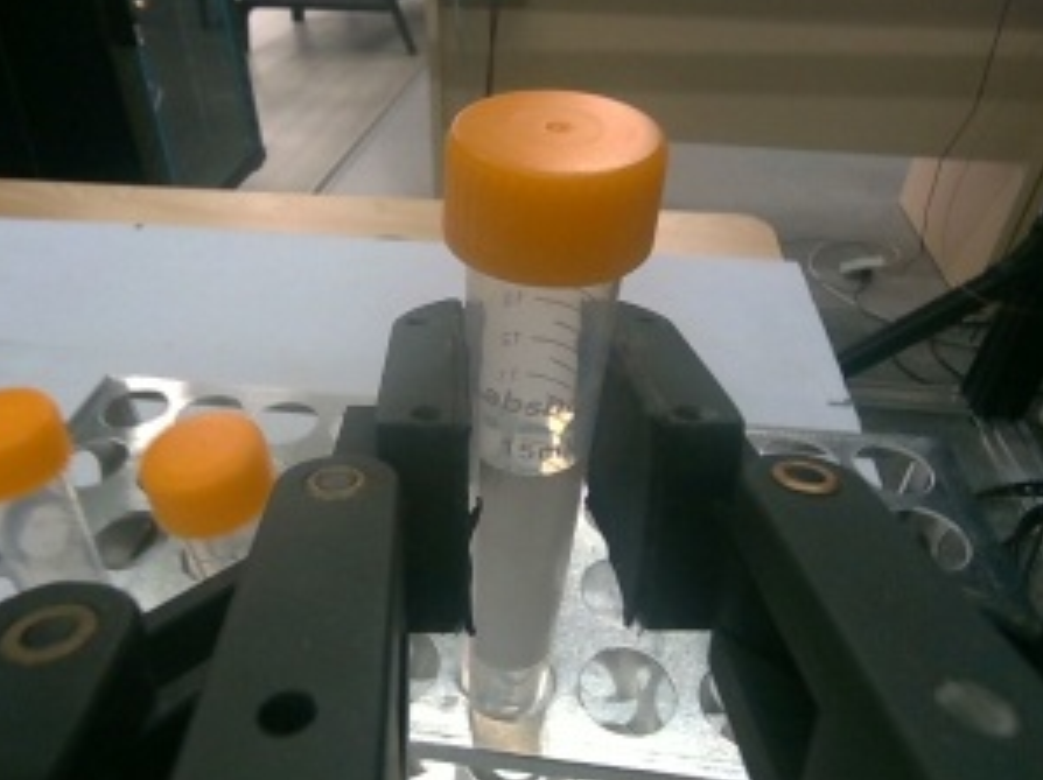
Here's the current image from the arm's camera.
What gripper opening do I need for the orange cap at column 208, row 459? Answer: The orange cap at column 208, row 459: about 1.9 centimeters.
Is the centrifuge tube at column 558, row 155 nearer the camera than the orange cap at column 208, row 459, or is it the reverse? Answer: Looks like the centrifuge tube.
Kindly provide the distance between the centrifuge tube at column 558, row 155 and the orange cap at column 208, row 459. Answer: Just about 8.5 centimeters.
